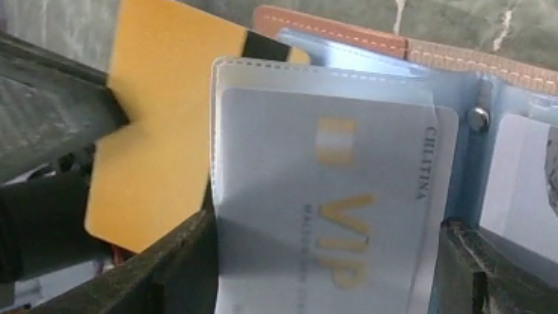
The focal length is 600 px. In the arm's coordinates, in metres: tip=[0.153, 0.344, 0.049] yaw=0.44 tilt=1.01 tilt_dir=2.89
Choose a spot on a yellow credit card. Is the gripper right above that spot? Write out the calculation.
Yellow credit card: pixel (151, 166)
Going straight down, the gripper lands at: (342, 221)
Gap right in the image ≈ -0.059 m
Gap up in the image ≈ 0.004 m
Image right, in the arm's axes = (cos(yaw), sin(yaw)) = (cos(0.44), sin(0.44)) = (0.905, 0.426)
Image up, in the arm's axes = (-sin(yaw), cos(yaw)) = (-0.426, 0.905)
Move = gap right × image right + gap up × image up = -0.059 × (0.905, 0.426) + 0.004 × (-0.426, 0.905) = (-0.055, -0.022) m
New position = tip + move = (0.153, 0.344) + (-0.055, -0.022) = (0.098, 0.322) m
Distance to move = √((-0.055)² + (-0.022)²) = 0.059 m
Lined up (within 0.02 m)? 0.059 ≥ 0.02, so no
